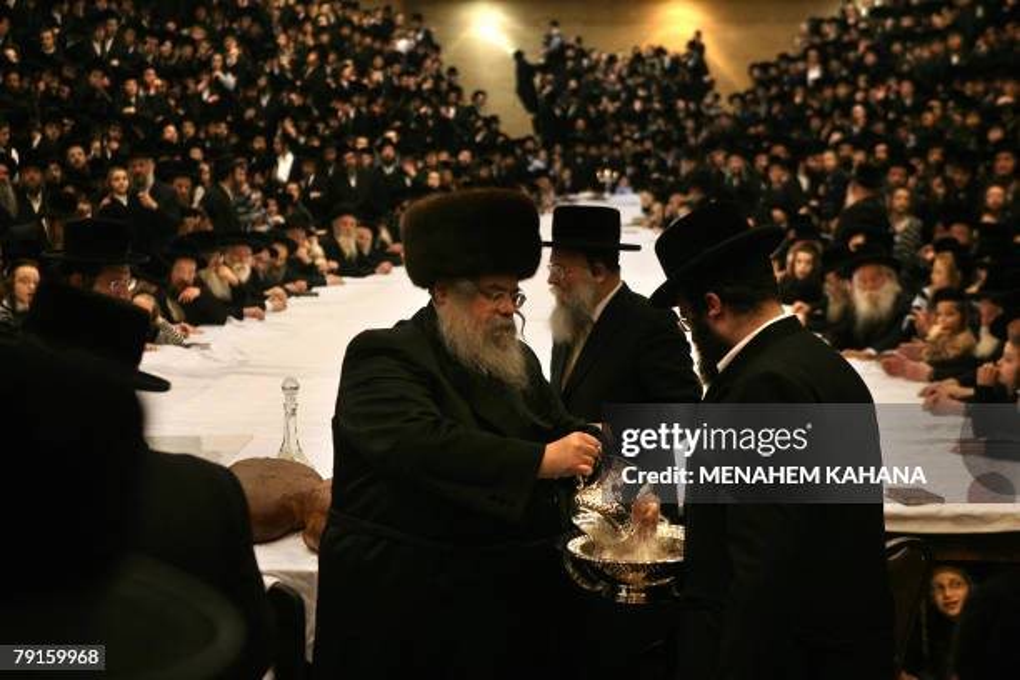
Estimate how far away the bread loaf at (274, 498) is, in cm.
410.2
